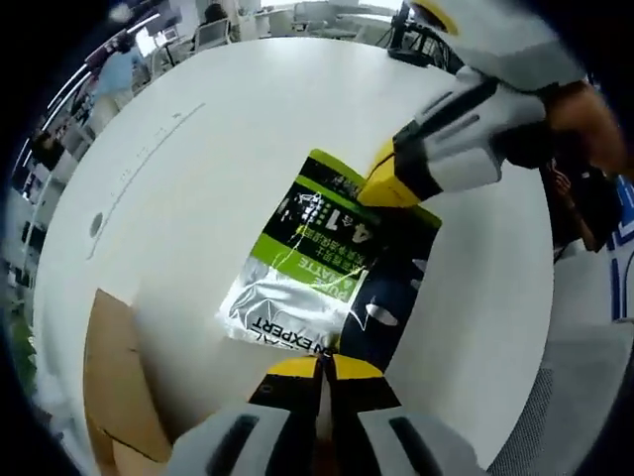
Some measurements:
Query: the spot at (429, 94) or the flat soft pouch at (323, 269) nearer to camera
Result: the flat soft pouch at (323, 269)
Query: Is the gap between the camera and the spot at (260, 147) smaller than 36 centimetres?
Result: yes
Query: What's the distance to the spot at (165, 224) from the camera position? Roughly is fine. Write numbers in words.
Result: fifteen centimetres
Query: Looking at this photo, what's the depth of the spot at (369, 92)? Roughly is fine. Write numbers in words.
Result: twenty-two centimetres
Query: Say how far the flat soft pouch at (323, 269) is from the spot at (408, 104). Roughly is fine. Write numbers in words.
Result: twenty-six centimetres
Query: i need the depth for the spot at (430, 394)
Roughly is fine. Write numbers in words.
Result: twelve centimetres
